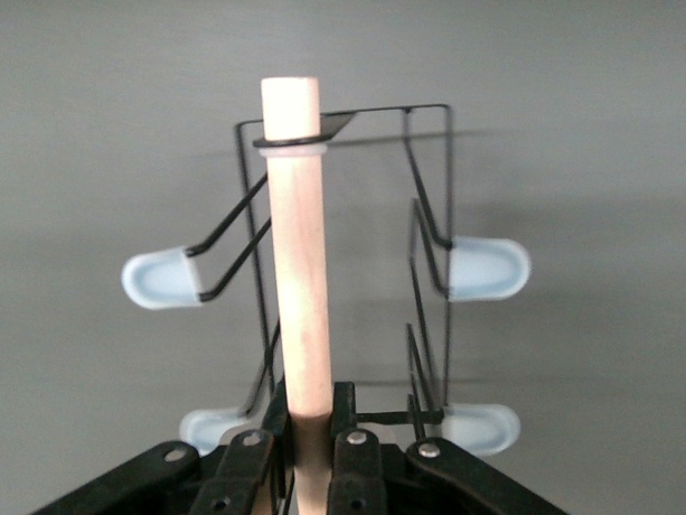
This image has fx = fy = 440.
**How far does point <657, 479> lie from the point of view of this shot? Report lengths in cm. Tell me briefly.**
Measured from the camera, point <657, 479> is 43.5 centimetres away.

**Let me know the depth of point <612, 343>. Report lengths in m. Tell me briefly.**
Point <612, 343> is at a depth of 0.400 metres.

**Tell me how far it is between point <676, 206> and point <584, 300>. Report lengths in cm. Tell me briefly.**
The actual distance between point <676, 206> and point <584, 300> is close to 10.6 centimetres.

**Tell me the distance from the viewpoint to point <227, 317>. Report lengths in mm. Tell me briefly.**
In this image, the depth of point <227, 317> is roughly 435 millimetres.

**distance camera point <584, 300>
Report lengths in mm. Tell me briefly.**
The depth of point <584, 300> is 391 millimetres.

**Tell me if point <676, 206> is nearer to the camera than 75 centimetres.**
Yep

